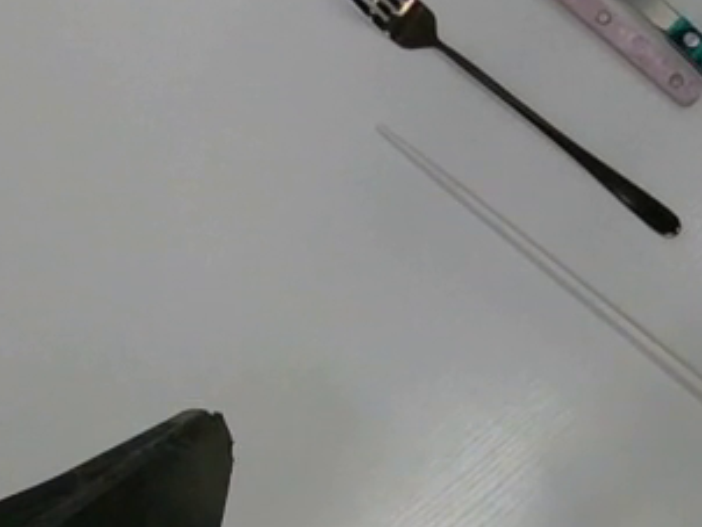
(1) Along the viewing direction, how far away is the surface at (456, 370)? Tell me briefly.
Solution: 418 mm, roughly.
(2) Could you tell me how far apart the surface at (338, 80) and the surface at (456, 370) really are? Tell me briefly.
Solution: Around 156 mm.
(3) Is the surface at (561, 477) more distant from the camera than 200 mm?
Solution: Yes
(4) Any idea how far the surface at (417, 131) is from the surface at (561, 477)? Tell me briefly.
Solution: approx 178 mm
